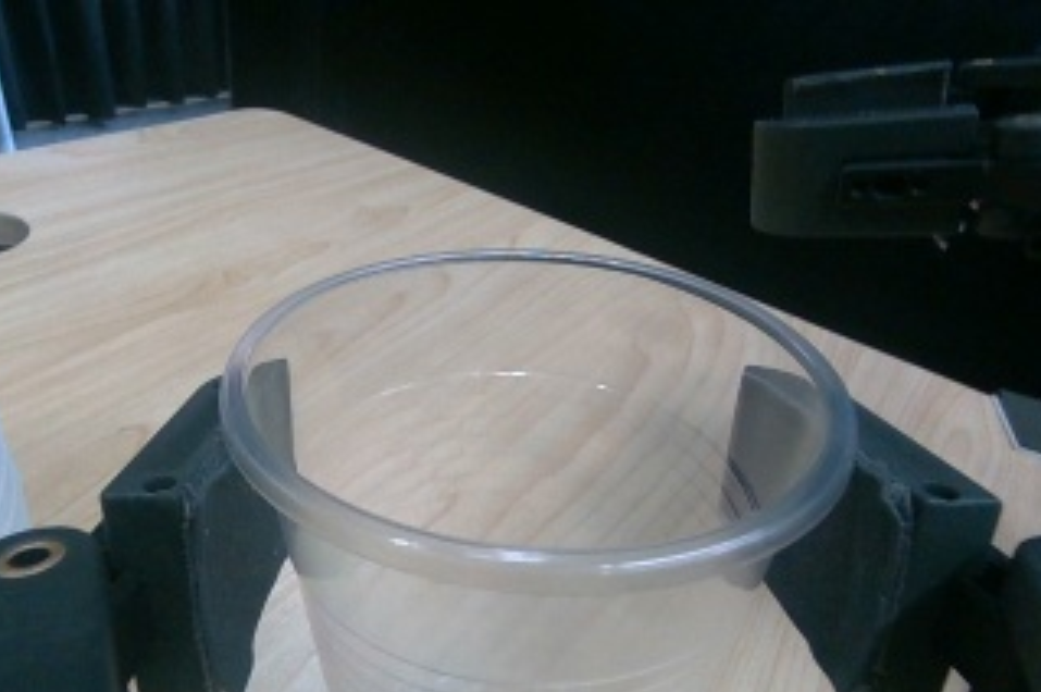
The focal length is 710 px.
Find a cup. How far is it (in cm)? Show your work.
Location: (569, 644)
Edge pixels: (283, 513), (819, 520)
Apparent span = sqrt((819 - 283)**2 + (520 - 513)**2) = 536 px
Real span ~ 5.2 cm
Distance from the camera = focal length * real span / apparent span = 710 * 5.2 / 536 = 6.9 cm
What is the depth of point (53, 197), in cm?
36.0
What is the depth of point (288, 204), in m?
0.39
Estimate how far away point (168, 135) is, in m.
0.45
